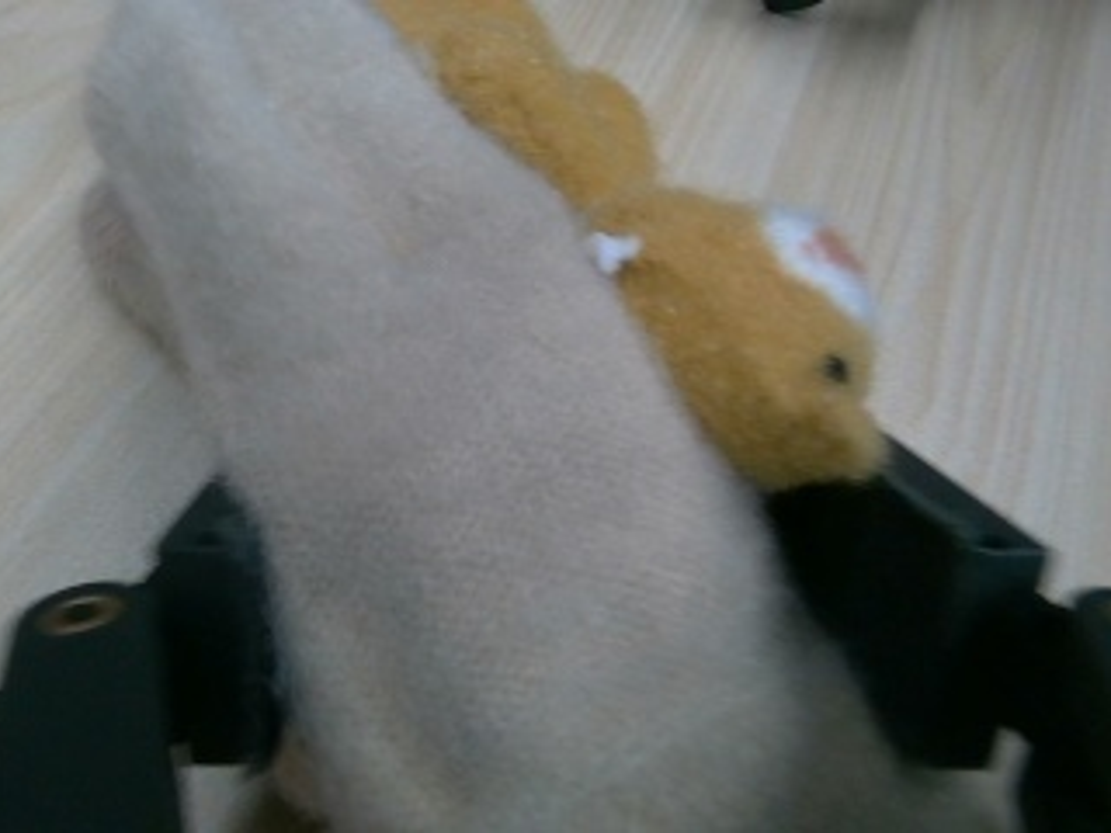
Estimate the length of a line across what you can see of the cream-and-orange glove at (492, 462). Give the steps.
True span ~ 4.6 cm
Opposite edges: (278, 617), (647, 351)
Span in the image = sqrt((647 - 278)**2 + (617 - 351)**2) = 455 px
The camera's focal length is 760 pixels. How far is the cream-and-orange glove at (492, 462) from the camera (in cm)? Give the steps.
Depth = focal length * true span / span in the image = 760 * 4.6 / 455 = 7.7 cm
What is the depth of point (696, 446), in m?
0.08
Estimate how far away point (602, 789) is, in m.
0.07
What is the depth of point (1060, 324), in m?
0.15
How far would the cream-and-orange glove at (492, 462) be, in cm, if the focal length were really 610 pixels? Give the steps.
Depth = focal length * true span / span in the image = 610 * 4.6 / 455 = 6.2 cm
